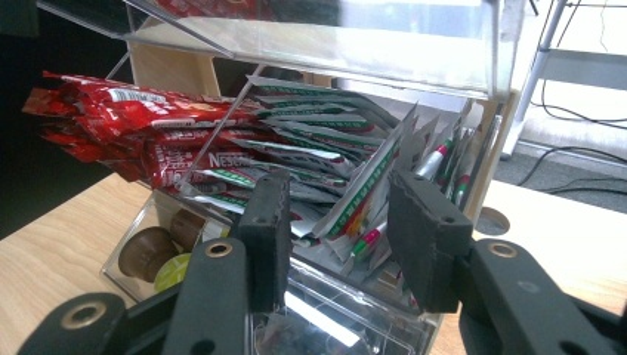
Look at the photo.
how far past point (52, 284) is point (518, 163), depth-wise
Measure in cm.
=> 113.6cm
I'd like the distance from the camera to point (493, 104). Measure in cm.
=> 12.8cm
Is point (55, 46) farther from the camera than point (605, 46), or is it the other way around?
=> point (605, 46)
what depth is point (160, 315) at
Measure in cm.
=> 6.1cm
